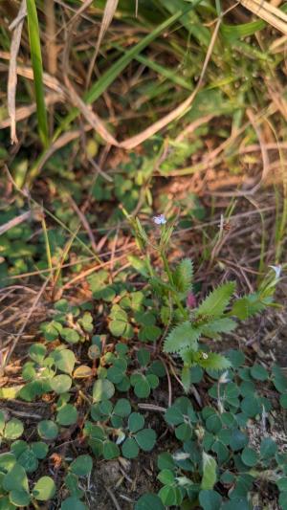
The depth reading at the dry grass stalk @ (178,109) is 514mm.
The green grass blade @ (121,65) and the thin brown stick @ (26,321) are 179mm apart.
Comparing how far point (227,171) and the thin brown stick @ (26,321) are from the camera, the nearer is the thin brown stick @ (26,321).
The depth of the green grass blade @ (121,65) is 504mm.
